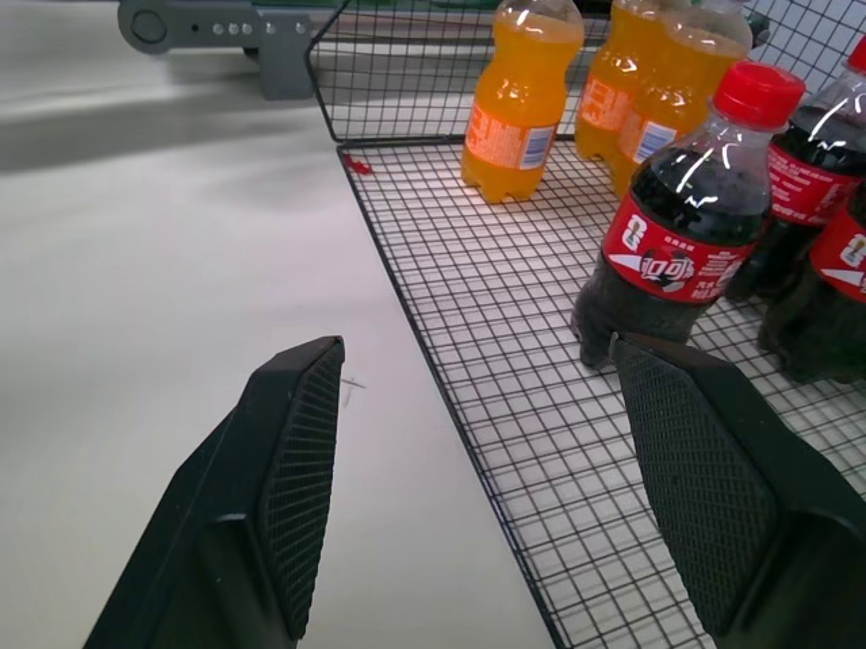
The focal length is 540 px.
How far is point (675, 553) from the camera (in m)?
0.08
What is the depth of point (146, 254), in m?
0.31
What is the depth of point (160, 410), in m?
0.24
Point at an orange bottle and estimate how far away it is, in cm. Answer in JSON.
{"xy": [518, 107], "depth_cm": 34.5}
